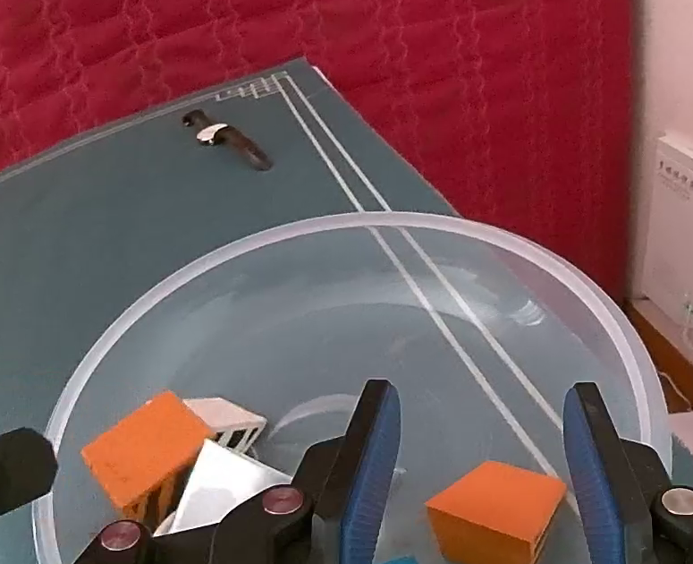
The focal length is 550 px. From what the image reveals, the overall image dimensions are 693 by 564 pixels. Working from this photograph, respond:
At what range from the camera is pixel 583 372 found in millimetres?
195

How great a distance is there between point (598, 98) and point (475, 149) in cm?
22.3

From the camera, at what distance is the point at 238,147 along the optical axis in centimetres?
42.5

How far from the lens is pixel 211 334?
25.9 cm

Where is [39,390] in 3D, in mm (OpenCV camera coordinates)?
(-173, 60, 269)

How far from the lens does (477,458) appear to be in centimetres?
19.0

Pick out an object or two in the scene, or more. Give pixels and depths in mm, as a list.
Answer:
- mat (101, 200): 434 mm
- bowl (137, 335): 239 mm

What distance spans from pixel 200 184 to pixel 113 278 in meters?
0.111

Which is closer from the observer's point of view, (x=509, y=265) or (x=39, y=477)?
(x=39, y=477)

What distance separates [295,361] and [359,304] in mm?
43

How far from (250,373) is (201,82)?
48.0 centimetres

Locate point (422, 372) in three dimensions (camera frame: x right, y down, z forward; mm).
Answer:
(31, 38, 227)

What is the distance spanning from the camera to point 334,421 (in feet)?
0.701

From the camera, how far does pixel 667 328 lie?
891mm

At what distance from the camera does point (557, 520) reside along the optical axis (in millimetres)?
162

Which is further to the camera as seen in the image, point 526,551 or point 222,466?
point 222,466

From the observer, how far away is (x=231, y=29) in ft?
1.955
